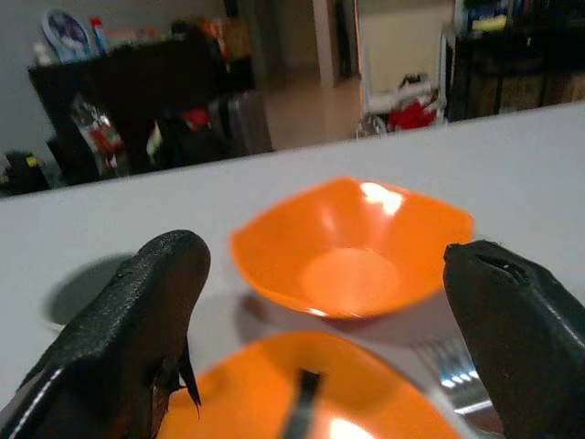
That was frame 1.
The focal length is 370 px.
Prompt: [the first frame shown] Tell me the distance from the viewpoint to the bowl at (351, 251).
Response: 0.38 metres

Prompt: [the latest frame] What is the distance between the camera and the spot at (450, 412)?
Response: 0.23 metres

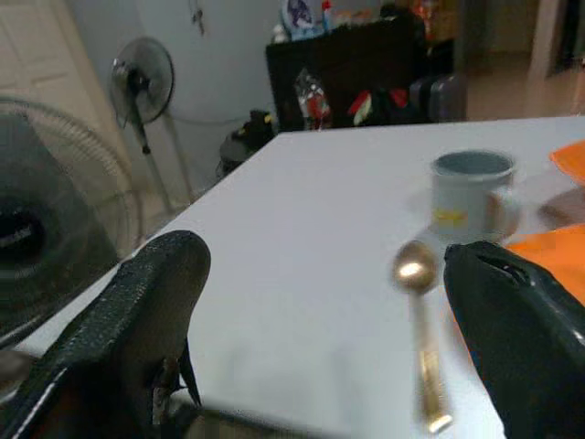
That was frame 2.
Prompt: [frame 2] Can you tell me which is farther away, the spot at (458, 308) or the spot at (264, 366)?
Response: the spot at (264, 366)

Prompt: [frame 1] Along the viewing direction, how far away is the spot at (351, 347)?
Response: 0.27 metres

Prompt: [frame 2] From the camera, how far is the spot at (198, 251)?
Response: 0.09 metres

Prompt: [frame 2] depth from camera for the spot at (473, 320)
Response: 0.09 metres

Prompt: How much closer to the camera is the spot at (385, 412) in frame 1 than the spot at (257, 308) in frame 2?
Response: 0.14 metres

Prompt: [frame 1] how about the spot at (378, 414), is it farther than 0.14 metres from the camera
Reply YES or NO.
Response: YES

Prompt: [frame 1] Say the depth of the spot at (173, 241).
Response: 0.09 metres

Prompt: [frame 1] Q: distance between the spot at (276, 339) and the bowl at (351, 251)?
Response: 0.13 metres

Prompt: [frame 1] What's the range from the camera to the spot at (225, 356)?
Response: 0.29 metres

